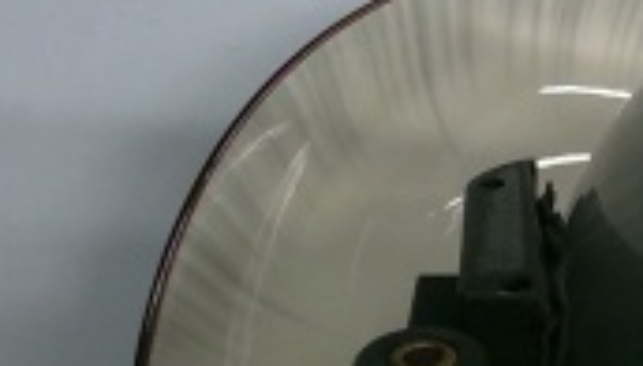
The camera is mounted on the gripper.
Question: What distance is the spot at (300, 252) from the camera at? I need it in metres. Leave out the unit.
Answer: 0.139

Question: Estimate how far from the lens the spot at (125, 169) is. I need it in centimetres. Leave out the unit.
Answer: 15.7

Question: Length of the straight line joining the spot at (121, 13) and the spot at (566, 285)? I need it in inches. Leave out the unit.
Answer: 4.5

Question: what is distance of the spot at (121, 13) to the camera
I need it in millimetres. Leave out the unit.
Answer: 172

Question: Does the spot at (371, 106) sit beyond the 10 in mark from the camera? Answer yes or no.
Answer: no

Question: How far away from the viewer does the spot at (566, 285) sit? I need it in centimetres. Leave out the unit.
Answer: 9.1

